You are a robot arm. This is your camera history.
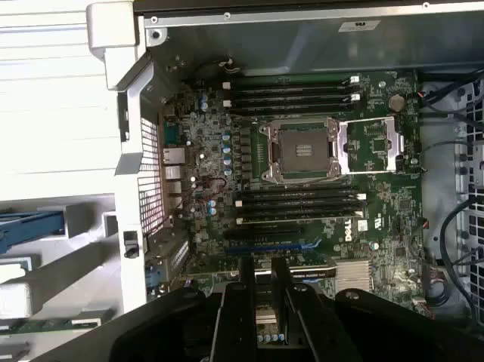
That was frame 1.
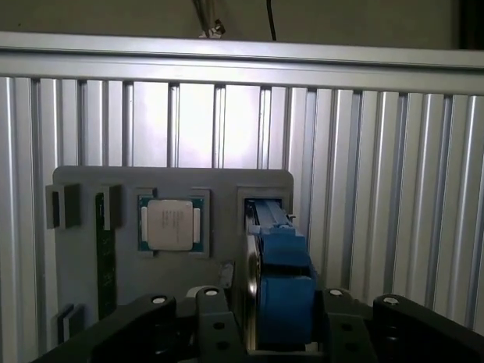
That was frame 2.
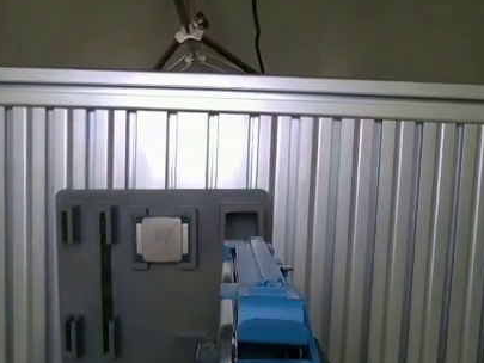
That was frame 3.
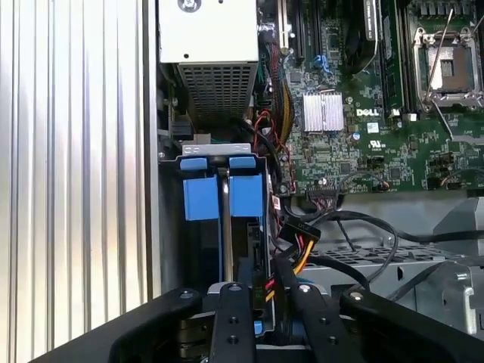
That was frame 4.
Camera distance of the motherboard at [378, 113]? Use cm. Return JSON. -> {"value_cm": 34.5}
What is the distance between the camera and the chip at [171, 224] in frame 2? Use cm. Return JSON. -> {"value_cm": 25.3}
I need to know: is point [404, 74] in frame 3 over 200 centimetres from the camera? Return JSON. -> {"value": false}
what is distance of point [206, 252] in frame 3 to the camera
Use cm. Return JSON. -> {"value_cm": 45.2}
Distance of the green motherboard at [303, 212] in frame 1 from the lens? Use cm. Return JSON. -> {"value_cm": 35.7}
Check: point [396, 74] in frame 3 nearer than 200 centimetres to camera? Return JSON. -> {"value": true}
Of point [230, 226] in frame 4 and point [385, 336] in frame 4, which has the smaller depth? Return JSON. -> {"value": "point [385, 336] in frame 4"}
